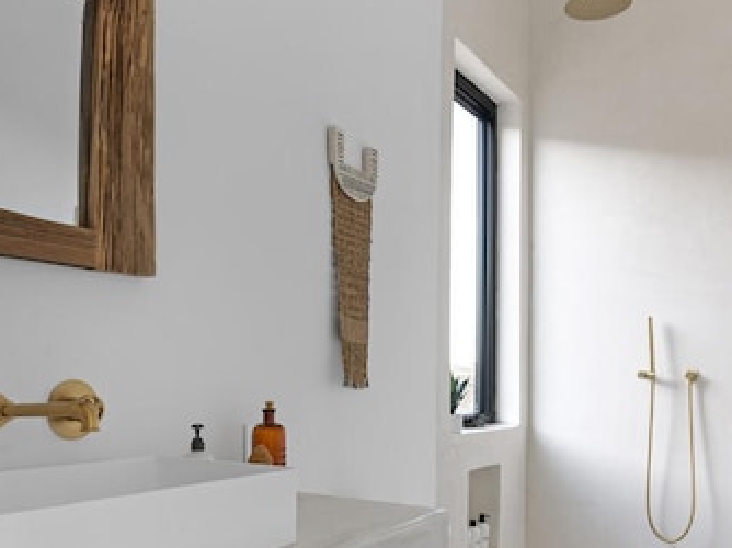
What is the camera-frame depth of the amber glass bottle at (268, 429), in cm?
142.8
